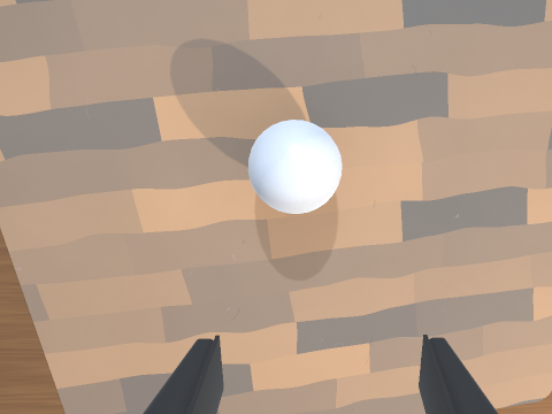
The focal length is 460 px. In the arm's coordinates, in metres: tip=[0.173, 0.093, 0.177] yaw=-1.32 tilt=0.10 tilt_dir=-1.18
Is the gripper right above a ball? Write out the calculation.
Ball: at (294, 167)
Going straight down, the gripper lands at: (298, 207)
Gap right in the picture ≈ -0.001 m
Gap up in the picture ≈ 0.019 m
Picture right, in the arm's axes = (cos(yaw), sin(yaw)) = (cos(-1.32), sin(-1.32)) = (0.248, -0.969)
Picture up, in the arm's axes = (-sin(yaw), cos(yaw)) = (0.969, 0.248)
Move = gap right * picture right + gap up * picture up = -0.001 * (0.248, -0.969) + 0.019 * (0.969, 0.248) = (0.018, 0.006) m
New position = tip + move = (0.173, 0.093) + (0.018, 0.006) = (0.191, 0.099) m
Distance to move = sqrt(0.018^2 + 0.006^2) = 0.019 m
Lined up (within 0.02 m)? 0.019 < 0.02, so yes
